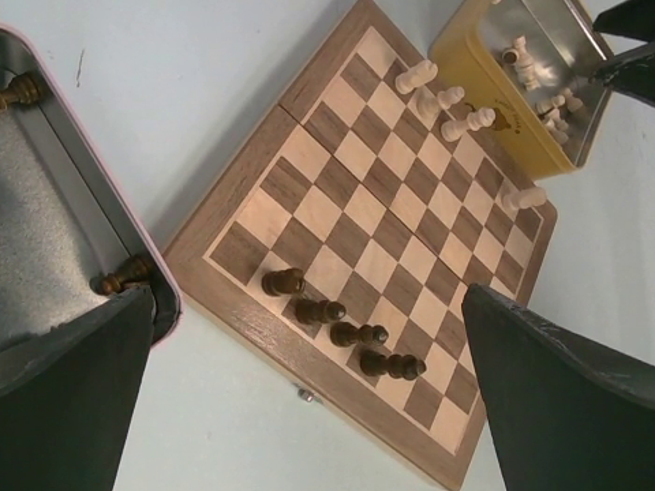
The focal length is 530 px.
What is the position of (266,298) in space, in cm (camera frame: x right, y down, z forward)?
(-3.9, 3.3, 34.1)

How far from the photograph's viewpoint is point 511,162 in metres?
0.499

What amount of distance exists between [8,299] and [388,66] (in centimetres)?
31.7

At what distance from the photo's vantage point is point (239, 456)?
34.4cm

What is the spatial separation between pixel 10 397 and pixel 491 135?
47.1 cm

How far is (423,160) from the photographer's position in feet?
1.427

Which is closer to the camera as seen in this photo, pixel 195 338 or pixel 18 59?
pixel 18 59

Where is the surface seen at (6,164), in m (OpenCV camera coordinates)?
(-0.176, -0.044, 0.283)

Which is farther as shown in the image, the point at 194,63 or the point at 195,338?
the point at 194,63

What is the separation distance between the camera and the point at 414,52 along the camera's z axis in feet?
1.469

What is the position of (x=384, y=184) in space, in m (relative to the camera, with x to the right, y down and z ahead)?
(0.043, -0.047, 0.407)

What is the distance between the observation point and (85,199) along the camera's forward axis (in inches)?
11.95

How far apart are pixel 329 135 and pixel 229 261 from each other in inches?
4.79

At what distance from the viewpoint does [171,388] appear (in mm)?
325

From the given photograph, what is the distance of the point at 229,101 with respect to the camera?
0.371 meters

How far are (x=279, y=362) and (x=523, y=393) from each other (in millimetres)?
248

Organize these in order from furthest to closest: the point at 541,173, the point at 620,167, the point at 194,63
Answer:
the point at 620,167
the point at 541,173
the point at 194,63

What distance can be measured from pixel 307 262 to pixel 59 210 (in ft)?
0.512

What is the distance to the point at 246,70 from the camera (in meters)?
0.382

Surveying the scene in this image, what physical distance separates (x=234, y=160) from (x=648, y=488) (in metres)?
0.303

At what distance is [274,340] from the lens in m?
0.342

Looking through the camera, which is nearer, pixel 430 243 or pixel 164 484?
pixel 164 484

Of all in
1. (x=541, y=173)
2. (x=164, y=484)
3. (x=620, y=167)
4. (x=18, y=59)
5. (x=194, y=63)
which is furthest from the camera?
(x=620, y=167)
